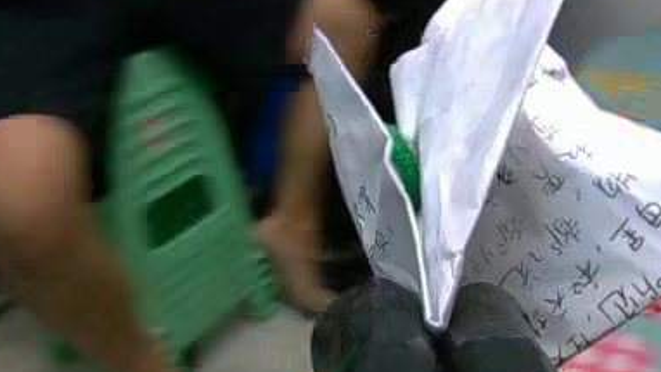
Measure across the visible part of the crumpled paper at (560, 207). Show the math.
Actual size ~ 5.8 cm
Opposite edges: (438, 12), (630, 318)
Size in the image = sqrt((630 - 438)**2 + (318 - 12)**2) = 361 px
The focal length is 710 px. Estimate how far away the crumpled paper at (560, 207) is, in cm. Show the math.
Depth = focal length * actual size / size in the image = 710 * 5.8 / 361 = 11.4 cm
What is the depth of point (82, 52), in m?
0.865
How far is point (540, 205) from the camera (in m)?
0.110
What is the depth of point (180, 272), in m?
1.089
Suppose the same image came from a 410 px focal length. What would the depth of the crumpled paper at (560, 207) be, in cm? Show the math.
Depth = focal length * actual size / size in the image = 410 * 5.8 / 361 = 6.6 cm
